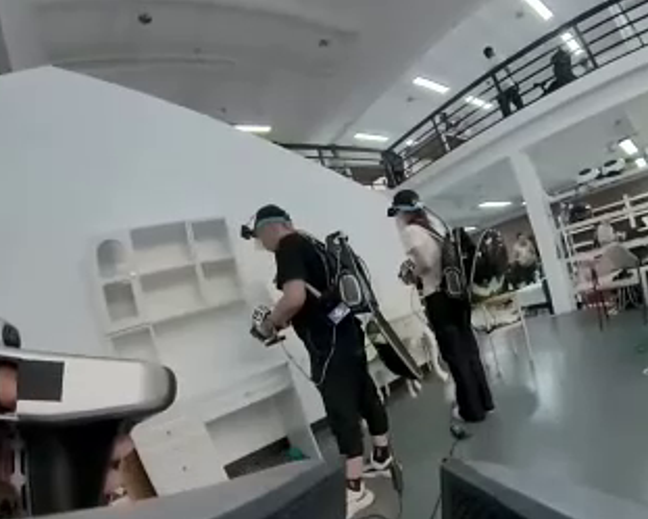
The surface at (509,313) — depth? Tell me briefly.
Somewhere near 2.65 m.

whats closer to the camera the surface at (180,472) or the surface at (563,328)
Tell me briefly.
The surface at (180,472) is closest.

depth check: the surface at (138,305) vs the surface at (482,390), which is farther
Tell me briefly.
The more distant is the surface at (138,305).

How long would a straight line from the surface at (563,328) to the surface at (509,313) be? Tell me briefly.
Roughly 1.25 m in a straight line.

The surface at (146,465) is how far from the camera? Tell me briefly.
Looks like 1.49 m.

